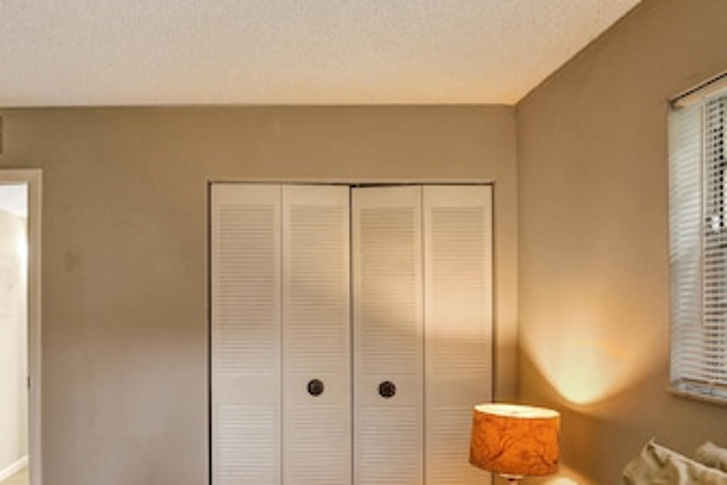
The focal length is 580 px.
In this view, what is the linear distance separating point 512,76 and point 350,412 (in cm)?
182

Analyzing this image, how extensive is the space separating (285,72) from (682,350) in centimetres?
191

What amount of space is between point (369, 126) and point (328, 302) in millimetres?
963

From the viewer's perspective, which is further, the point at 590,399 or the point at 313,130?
the point at 313,130

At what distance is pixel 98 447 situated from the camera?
2745 mm

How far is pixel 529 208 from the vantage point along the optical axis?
10.3 feet

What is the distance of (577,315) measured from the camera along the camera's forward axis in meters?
2.64

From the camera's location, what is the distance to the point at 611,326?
239cm

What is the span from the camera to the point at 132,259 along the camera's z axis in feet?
9.56

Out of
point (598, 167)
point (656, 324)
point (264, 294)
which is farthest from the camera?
point (264, 294)

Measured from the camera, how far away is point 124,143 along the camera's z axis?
9.78 ft

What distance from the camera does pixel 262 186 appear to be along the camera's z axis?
3.07 metres

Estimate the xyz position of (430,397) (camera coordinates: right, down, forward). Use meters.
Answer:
(0.33, 0.83, 3.10)

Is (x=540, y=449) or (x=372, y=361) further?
(x=372, y=361)

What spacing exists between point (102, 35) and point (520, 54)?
1.75m

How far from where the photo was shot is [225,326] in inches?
116

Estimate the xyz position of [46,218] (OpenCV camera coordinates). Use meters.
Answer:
(-1.68, -0.13, 2.85)

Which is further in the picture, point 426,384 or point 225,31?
point 426,384

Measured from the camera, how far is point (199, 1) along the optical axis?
2075mm

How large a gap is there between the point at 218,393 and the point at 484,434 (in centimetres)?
133

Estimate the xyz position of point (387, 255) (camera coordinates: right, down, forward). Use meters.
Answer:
(0.10, 0.08, 3.15)

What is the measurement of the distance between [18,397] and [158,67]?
11.9ft

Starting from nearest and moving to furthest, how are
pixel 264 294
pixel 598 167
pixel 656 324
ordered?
pixel 656 324
pixel 598 167
pixel 264 294
